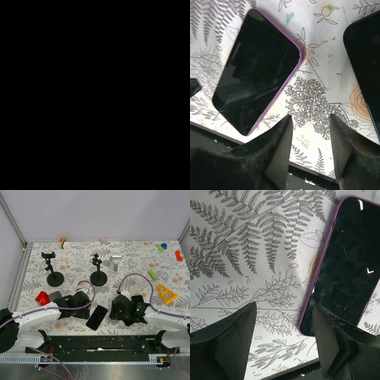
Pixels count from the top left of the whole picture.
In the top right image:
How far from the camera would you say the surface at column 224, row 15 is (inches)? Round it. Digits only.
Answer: 8
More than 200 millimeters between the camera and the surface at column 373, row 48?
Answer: No.
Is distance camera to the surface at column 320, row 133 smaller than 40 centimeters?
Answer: Yes.
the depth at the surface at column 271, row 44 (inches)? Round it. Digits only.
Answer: 7
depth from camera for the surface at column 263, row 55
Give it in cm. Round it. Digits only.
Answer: 18
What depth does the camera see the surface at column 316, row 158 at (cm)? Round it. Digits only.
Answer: 20
